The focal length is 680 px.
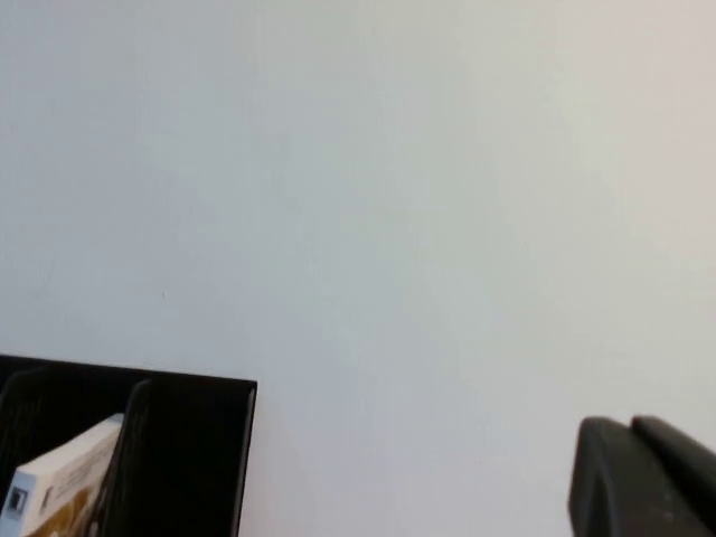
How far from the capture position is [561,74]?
580 millimetres

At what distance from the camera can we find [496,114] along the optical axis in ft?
1.884

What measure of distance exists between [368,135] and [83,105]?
0.231 meters

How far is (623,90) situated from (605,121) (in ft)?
0.104

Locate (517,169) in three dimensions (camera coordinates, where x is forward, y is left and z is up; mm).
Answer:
(573, -136, 96)

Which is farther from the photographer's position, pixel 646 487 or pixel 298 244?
pixel 298 244

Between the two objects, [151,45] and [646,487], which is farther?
[151,45]

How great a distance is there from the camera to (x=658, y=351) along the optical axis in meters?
0.568

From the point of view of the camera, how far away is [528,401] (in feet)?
1.816

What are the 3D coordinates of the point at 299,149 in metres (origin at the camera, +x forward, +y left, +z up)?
(0.561, 0.047, 0.111)

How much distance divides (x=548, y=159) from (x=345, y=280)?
200 millimetres

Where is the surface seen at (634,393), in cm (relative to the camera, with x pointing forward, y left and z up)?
(56.3, -22.9, -9.0)

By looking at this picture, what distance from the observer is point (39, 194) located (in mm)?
547

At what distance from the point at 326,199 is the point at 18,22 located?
0.286 meters

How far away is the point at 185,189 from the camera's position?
1.811 feet

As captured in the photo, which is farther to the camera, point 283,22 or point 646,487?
point 283,22

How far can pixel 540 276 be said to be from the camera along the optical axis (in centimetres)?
56.7

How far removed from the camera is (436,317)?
557mm

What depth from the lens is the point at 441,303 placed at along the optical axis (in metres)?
0.558

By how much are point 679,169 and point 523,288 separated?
0.170 m

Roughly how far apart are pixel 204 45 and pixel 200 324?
0.751 feet
